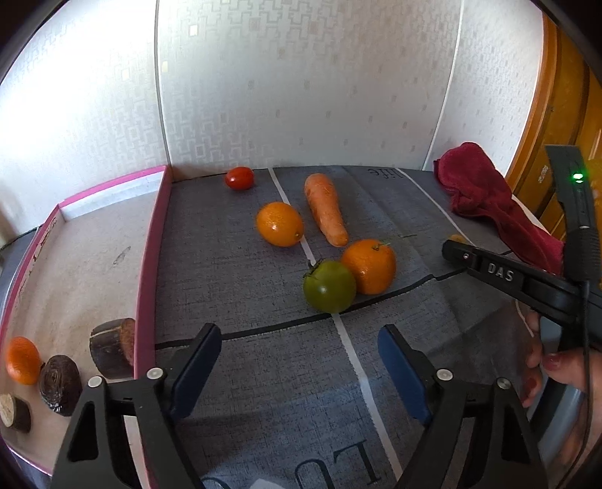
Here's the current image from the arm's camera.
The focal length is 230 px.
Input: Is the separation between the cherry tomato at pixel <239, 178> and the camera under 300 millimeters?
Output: Yes
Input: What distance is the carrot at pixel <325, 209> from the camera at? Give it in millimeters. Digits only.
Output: 192
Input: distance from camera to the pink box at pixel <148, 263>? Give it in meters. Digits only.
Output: 0.137
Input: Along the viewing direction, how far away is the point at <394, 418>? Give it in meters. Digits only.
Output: 0.103
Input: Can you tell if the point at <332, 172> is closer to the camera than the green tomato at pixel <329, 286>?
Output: No
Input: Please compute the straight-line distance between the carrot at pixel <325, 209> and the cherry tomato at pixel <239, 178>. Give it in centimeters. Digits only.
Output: 10.1
